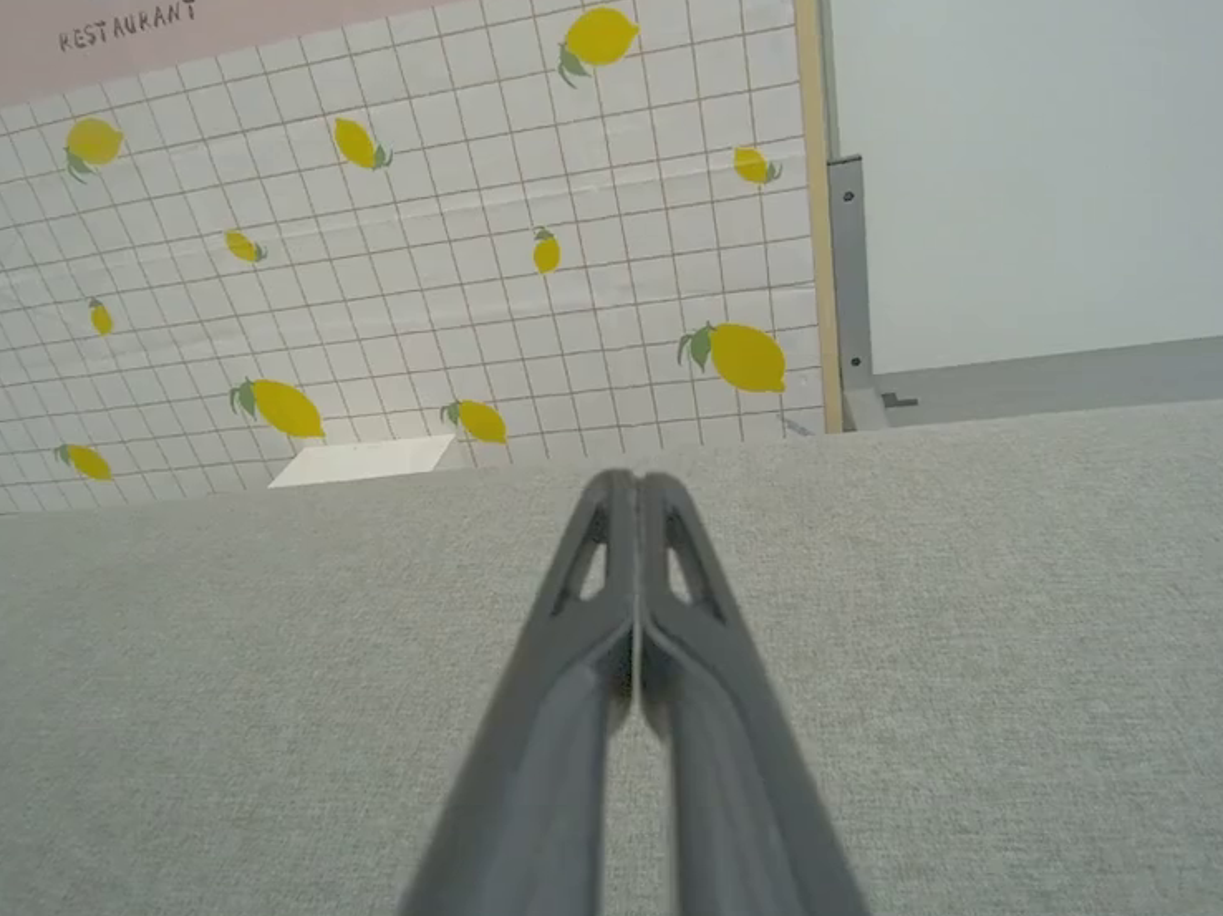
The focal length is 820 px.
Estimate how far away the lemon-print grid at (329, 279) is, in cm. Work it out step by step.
Real size ~ 47.1 cm
Edges: (282, 42), (361, 437)
Apparent size = sqrt((361 - 282)**2 + (437 - 42)**2) = 403 px
Depth = focal length * real size / apparent size = 820 * 47.1 / 403 = 95.8 cm
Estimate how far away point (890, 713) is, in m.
0.254
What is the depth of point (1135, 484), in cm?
34.4
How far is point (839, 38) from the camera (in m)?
0.936
